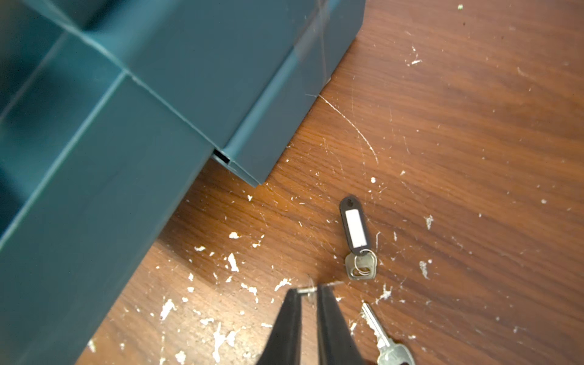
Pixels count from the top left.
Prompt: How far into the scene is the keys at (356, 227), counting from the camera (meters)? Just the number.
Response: 0.185

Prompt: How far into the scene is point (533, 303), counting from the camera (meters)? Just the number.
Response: 0.160

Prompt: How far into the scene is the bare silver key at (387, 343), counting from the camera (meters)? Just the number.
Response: 0.160

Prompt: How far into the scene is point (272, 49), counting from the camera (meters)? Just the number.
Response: 0.126

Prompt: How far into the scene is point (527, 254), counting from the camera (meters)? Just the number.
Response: 0.171

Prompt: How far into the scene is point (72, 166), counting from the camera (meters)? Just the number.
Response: 0.075

